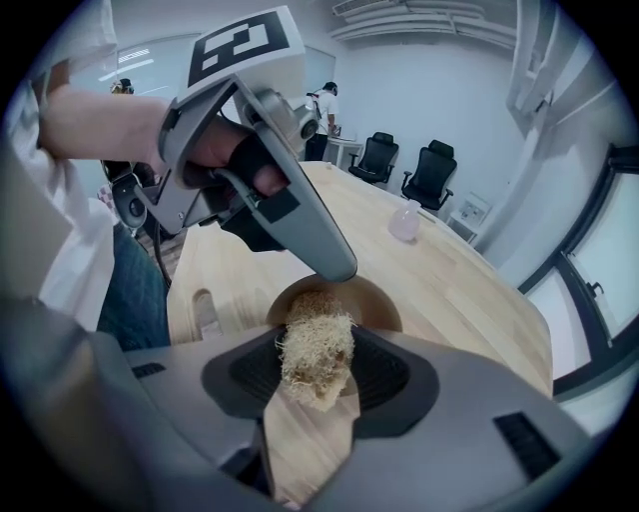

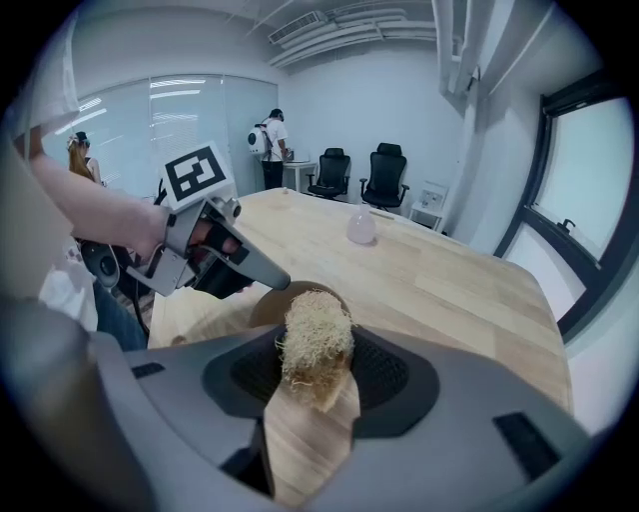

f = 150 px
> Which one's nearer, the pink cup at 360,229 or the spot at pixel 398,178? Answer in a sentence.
In the comparison between the pink cup at 360,229 and the spot at pixel 398,178, the closer to the camera is the pink cup at 360,229.
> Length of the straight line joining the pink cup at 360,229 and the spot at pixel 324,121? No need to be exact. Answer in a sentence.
Measured in 3D, the distance from the pink cup at 360,229 to the spot at pixel 324,121 is 280 cm.
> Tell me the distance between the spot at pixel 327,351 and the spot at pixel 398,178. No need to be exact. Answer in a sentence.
The spot at pixel 327,351 and the spot at pixel 398,178 sit about 240 cm from each other.
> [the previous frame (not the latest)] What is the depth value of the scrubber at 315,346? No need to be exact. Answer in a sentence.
The scrubber at 315,346 is at a depth of 8 cm.
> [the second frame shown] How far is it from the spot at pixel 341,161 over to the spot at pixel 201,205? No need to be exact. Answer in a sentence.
The estimated distance from the spot at pixel 201,205 to the spot at pixel 341,161 is 255 cm.
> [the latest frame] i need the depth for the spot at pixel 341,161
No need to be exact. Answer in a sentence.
From the lens, the spot at pixel 341,161 is about 219 cm away.
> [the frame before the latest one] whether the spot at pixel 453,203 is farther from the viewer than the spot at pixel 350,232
yep
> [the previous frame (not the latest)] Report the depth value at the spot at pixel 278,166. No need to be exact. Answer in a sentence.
The spot at pixel 278,166 appears at a camera distance of 7 cm.
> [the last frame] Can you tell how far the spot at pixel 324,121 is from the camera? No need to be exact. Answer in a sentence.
The spot at pixel 324,121 has a depth from the camera of 212 cm.
